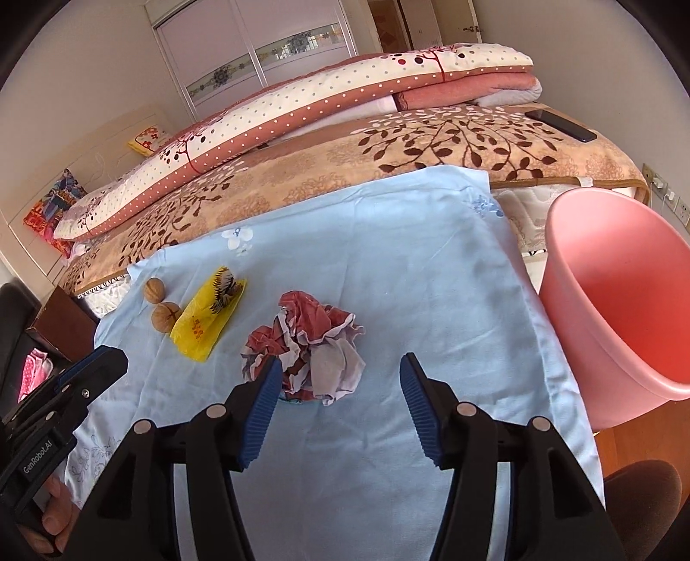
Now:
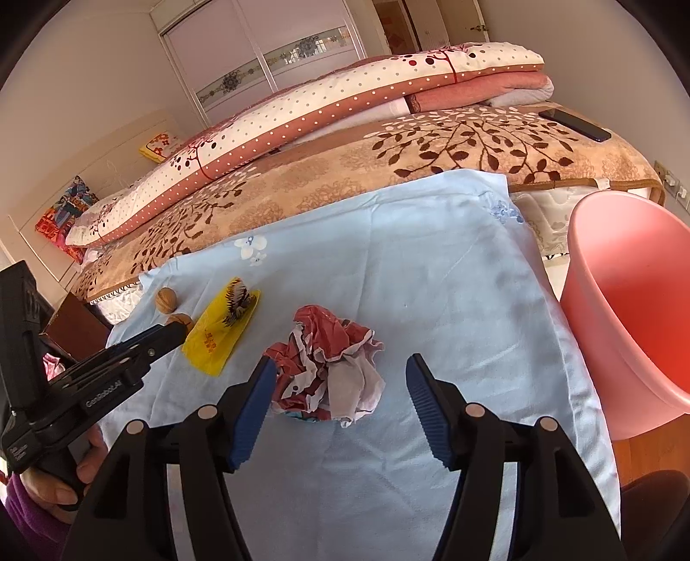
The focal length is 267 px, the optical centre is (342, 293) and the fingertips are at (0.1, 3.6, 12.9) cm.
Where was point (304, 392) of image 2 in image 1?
[287, 372]
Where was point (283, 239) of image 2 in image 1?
[269, 230]
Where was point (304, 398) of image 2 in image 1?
[287, 379]
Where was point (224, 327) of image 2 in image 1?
[211, 314]
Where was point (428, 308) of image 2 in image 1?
[407, 295]
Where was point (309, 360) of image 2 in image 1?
[293, 342]
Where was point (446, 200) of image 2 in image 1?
[427, 195]
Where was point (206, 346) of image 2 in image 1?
[193, 333]
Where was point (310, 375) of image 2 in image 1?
[293, 355]
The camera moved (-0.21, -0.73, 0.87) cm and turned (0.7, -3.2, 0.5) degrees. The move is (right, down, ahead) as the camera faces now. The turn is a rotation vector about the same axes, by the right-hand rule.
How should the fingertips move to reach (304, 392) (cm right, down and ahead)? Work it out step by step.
Same point in image 1: (287, 372)
Lens distortion: too large to triangulate
Depth: about 14.0 cm
Right of the camera: about -2.1 cm
Down from the camera: about 5.5 cm
Offset = (right, down, depth) - fingertips = (-2.1, 5.5, 14.0) - (0.1, 3.6, 12.9) = (-2.2, 1.9, 1.1) cm
Would the fingertips close on that exact spot? no
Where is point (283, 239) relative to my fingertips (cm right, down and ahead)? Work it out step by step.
Same point in image 1: (269, 230)
Lens distortion: small
With the camera's turn undone = (269, 230) rotated by (-0.7, 3.2, -0.5) degrees = (284, 235)
Shift in y = 235 - 239 = -4 px, too small to triangulate
Depth: about 29.4 cm
Right of the camera: about -6.7 cm
Down from the camera: about -6.1 cm
Offset = (right, down, depth) - fingertips = (-6.7, -6.1, 29.4) - (0.1, 3.6, 12.9) = (-6.8, -9.7, 16.5) cm
Would the fingertips close on that exact spot? no
